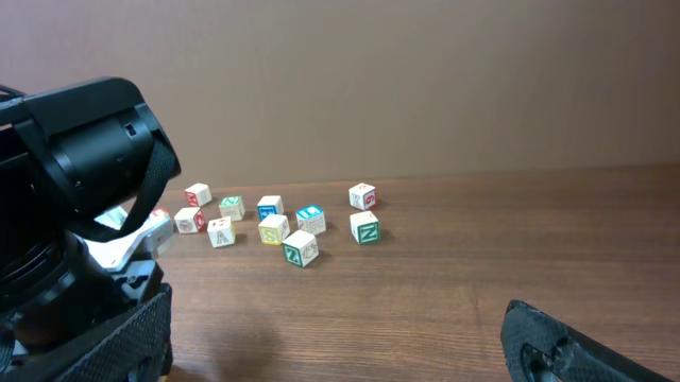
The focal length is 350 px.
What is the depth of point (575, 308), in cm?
31.7
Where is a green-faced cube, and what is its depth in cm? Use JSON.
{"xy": [232, 208], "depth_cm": 53.9}
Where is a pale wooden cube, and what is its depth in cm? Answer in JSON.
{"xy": [362, 192], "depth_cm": 52.2}
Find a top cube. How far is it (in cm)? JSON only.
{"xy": [197, 194], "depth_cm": 60.2}
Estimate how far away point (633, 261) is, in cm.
36.3
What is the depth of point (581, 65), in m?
0.52
